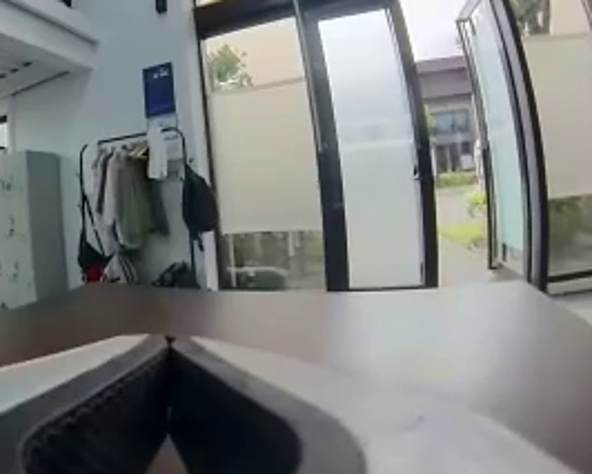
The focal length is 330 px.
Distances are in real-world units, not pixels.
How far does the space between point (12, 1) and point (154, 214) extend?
6.534 ft

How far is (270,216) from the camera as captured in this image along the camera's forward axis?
9.131 feet

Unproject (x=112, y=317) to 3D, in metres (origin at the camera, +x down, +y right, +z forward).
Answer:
(0.195, -0.392, 0.678)

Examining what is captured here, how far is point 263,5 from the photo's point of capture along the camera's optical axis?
241.4 cm

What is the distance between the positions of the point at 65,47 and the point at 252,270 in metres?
2.519

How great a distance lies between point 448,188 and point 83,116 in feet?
10.755

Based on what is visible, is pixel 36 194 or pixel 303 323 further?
pixel 36 194

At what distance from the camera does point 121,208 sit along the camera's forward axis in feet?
6.842

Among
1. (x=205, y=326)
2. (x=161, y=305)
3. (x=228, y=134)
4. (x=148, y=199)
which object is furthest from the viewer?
(x=228, y=134)

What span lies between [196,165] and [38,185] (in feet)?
4.945

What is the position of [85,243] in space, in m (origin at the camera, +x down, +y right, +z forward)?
(0.111, -1.685, 2.409)

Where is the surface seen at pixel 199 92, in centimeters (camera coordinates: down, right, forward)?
(-118.4, -74.6, 251.9)

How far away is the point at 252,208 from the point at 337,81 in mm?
1214

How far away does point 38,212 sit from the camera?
238.6 cm

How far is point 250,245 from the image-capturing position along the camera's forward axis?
9.395 feet

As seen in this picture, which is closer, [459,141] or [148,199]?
[148,199]

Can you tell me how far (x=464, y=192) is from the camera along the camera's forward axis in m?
2.976

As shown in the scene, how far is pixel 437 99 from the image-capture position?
2699 mm

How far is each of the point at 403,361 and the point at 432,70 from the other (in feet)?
9.072

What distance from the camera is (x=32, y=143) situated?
2.624m

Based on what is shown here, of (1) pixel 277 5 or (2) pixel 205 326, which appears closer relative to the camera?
(2) pixel 205 326

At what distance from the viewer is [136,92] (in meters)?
2.397

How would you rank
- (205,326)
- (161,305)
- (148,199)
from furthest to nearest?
(148,199), (161,305), (205,326)
